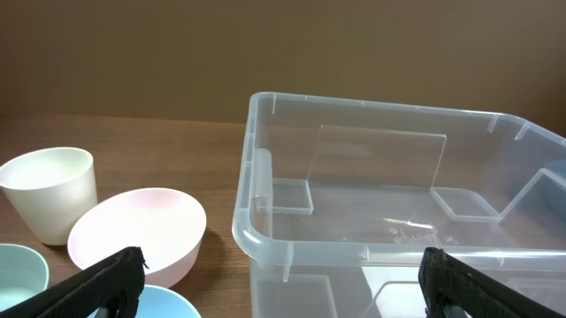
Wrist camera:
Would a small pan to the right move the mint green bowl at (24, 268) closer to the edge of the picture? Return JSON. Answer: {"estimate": "yes"}
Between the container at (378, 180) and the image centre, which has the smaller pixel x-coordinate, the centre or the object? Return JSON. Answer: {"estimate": "the centre"}
